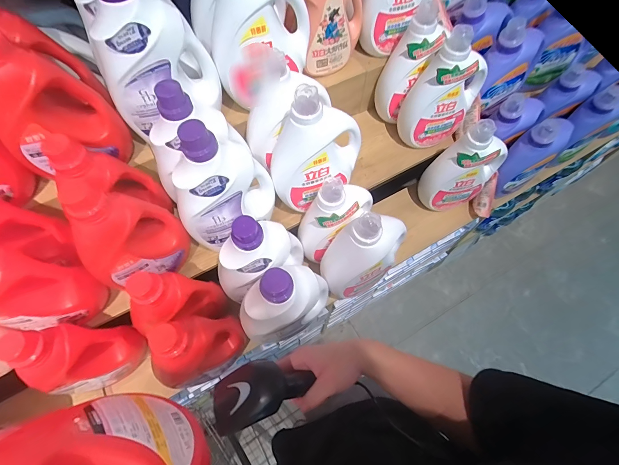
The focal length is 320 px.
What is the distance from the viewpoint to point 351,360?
0.448 meters

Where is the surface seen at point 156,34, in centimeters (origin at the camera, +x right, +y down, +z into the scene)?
(-26.7, -34.6, 55.9)

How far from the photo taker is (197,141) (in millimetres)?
535

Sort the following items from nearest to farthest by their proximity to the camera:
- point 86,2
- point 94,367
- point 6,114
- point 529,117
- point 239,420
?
point 239,420 < point 6,114 < point 86,2 < point 94,367 < point 529,117

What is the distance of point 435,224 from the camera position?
3.553ft

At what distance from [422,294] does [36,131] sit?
175.2cm

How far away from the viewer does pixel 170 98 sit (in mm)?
579

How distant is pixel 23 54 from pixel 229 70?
0.352 m

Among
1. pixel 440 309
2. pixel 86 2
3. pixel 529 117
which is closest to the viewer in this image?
pixel 86 2

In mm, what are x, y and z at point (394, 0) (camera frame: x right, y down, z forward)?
(218, -591, 814)

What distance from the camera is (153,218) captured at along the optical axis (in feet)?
2.194

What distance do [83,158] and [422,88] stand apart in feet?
2.595

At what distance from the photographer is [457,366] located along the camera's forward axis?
171.2cm

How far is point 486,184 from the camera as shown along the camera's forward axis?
0.991 m

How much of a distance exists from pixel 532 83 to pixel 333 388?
4.252ft

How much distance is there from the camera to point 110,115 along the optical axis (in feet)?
2.163

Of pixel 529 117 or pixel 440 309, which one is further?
pixel 440 309

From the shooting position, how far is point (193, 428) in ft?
1.584

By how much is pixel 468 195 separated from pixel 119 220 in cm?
93.7

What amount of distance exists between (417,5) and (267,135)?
0.536m

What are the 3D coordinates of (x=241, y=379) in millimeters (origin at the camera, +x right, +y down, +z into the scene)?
(-85, 185, 403)

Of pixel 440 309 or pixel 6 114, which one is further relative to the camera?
pixel 440 309
